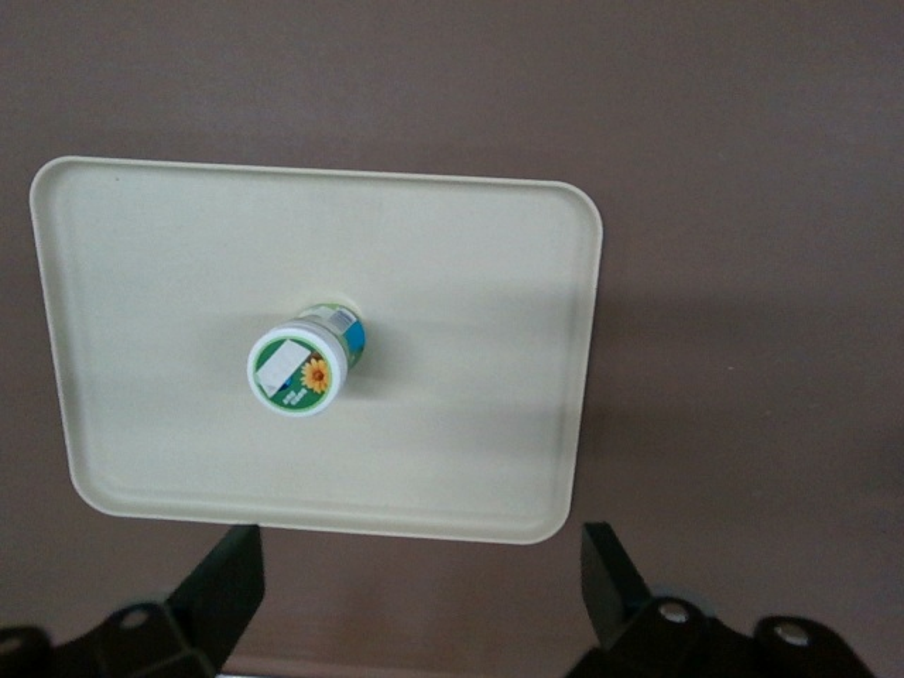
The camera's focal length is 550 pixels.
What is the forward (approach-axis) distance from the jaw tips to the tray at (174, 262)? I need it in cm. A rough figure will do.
24
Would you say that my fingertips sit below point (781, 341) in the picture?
yes
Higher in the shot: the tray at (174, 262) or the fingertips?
the tray at (174, 262)
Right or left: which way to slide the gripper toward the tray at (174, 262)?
left
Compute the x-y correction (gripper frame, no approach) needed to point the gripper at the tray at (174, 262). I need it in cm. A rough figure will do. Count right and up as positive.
-19, 8
